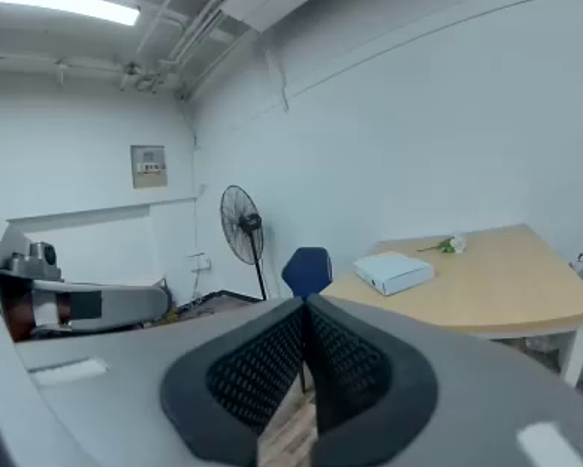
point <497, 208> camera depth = 108.8 cm
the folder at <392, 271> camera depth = 90.6 cm
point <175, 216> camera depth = 292.5 cm
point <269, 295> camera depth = 263.1 cm
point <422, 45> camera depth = 105.8 cm
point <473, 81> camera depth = 94.9 cm
